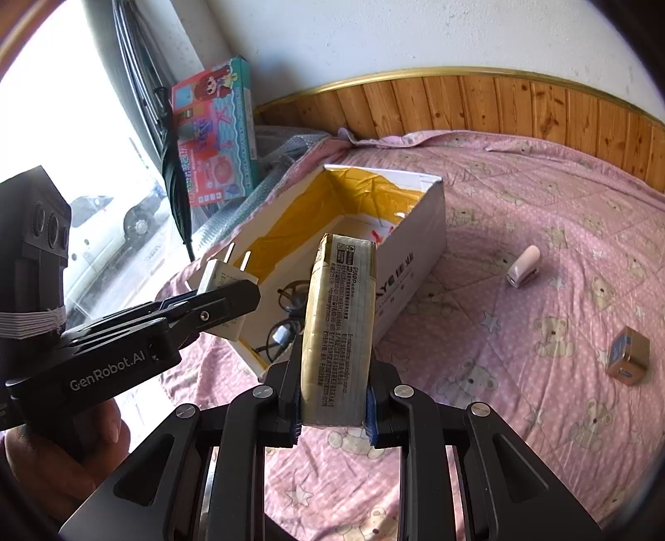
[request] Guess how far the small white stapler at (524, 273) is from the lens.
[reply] 0.26 metres
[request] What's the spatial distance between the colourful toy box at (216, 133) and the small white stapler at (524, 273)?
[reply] 0.86 metres
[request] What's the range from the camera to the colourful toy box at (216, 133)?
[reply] 0.67 metres
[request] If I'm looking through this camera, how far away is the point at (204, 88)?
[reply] 0.60 metres
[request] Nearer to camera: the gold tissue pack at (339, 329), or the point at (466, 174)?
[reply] the gold tissue pack at (339, 329)
